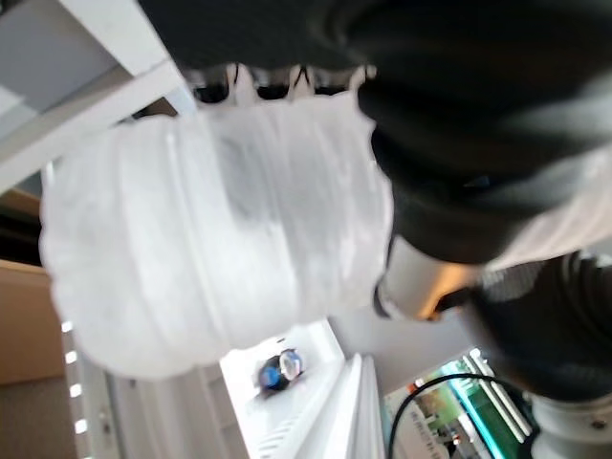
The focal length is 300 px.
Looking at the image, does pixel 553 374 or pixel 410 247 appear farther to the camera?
pixel 553 374

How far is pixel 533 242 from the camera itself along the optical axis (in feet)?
0.313

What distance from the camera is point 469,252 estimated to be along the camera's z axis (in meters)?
0.083

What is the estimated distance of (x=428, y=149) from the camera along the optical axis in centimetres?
6.4

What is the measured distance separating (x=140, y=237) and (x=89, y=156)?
3.6cm

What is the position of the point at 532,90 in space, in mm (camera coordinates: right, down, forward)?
(35, -25, 48)

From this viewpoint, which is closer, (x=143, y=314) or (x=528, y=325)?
(x=143, y=314)

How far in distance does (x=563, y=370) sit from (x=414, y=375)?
1.367 ft

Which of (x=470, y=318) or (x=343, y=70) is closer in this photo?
(x=343, y=70)

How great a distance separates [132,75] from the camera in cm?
19.0

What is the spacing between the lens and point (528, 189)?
2.54 inches

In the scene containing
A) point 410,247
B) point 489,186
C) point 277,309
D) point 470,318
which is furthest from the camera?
point 470,318

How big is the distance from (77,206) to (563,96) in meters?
0.136

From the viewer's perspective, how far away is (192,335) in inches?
4.48

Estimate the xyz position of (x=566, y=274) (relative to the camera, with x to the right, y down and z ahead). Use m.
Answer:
(0.117, 0.013, 0.139)

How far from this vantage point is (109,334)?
0.108m

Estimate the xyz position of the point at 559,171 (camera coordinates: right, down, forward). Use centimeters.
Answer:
(5.1, -1.5, 6.2)

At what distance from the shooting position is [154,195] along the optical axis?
0.106 m

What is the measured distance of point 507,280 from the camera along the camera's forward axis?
14.9 centimetres

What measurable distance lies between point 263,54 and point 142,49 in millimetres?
153

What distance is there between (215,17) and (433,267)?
8.2cm

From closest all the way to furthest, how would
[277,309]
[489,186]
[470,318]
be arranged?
[489,186] < [277,309] < [470,318]

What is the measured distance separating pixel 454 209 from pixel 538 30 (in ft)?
0.120
